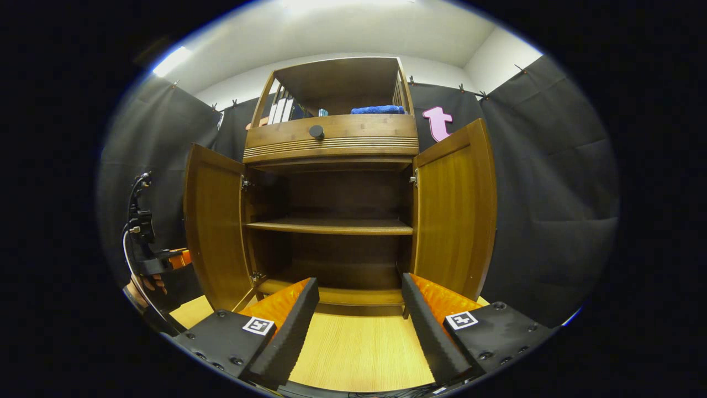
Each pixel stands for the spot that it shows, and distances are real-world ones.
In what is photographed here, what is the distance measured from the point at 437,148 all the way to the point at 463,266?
8.7 centimetres

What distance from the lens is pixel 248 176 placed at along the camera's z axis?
0.168m

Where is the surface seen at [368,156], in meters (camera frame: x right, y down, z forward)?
(0.013, -0.050, 0.162)

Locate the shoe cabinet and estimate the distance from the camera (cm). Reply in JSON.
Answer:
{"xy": [331, 143], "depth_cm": 15.9}

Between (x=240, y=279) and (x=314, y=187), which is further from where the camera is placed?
(x=314, y=187)

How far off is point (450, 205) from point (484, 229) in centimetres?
3.6

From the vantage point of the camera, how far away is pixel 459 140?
7.9 cm

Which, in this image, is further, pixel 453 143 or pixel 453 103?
pixel 453 103

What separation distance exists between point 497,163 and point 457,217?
0.410 meters

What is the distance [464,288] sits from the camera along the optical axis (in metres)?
0.071

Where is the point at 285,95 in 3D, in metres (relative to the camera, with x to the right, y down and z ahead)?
(-0.128, -0.226, 0.254)

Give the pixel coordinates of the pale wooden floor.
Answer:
(359,348)

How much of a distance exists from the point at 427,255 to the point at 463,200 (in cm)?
6.9

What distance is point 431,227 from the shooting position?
0.126m

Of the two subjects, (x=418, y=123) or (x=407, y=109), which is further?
(x=418, y=123)

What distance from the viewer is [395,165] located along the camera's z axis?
187 millimetres

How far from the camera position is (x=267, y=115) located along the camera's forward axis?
34.0 cm

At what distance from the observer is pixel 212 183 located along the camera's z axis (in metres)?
0.112

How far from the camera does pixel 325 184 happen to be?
0.959 feet
